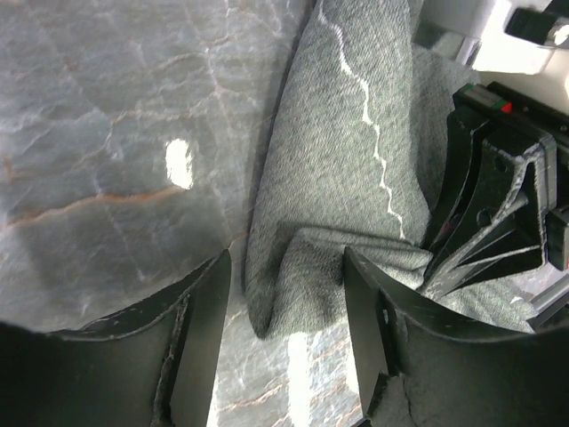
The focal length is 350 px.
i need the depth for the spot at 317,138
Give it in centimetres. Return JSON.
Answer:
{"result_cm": 15.0}
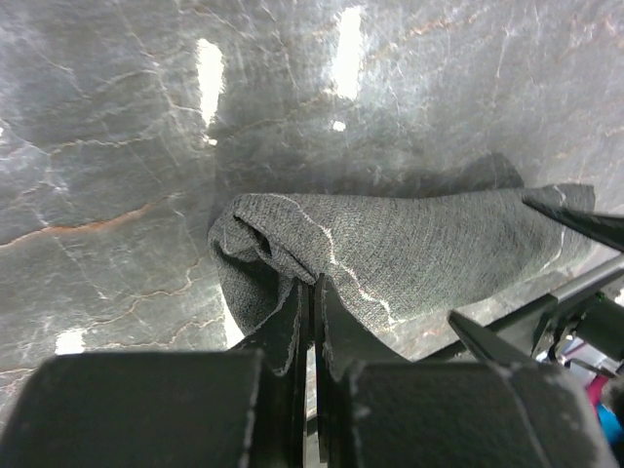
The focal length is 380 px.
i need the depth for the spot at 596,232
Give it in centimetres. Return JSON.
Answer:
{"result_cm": 16.9}
